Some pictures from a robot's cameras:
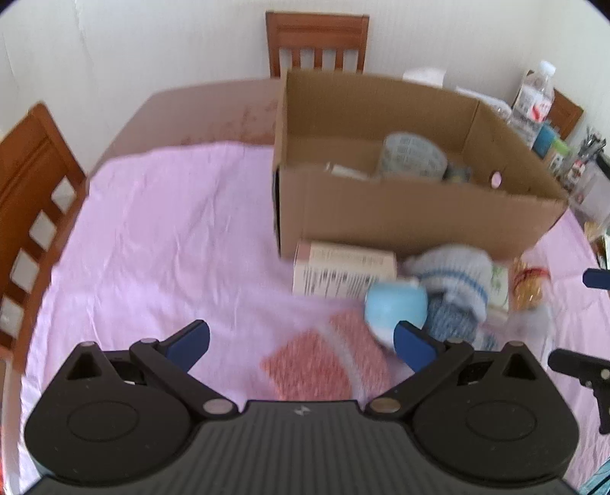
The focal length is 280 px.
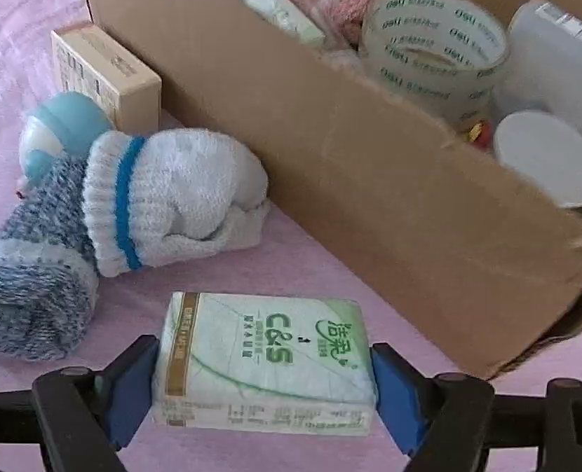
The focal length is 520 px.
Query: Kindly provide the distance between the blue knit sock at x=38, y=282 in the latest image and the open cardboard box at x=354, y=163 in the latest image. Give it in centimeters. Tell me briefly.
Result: About 11.4 centimetres, straight-line.
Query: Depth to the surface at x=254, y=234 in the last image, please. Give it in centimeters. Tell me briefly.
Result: Around 21.4 centimetres.
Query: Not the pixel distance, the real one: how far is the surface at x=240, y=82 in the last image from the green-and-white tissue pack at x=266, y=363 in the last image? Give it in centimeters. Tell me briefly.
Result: Roughly 11.1 centimetres.
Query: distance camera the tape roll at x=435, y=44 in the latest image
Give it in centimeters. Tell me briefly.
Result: Close to 30.9 centimetres.
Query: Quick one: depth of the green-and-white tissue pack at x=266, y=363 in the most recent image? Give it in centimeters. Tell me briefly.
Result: Around 12.3 centimetres.
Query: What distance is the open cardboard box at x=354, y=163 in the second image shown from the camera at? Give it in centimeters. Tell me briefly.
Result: It's roughly 16.9 centimetres from the lens.
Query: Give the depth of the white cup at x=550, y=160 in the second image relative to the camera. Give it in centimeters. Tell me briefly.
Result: 14.5 centimetres from the camera.
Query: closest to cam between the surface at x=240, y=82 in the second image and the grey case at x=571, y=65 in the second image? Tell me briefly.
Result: The surface at x=240, y=82 in the second image is nearer the lens.
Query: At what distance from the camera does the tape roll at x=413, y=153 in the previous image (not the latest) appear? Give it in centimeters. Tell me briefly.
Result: Maybe 34.0 centimetres.
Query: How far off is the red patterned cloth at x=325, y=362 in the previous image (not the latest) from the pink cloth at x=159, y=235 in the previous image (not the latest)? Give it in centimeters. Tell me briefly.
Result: About 20.7 centimetres apart.
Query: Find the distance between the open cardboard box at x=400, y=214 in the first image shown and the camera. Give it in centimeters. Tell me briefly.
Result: About 20.1 centimetres.
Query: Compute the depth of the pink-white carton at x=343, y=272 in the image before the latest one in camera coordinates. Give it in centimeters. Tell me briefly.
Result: About 21.3 centimetres from the camera.
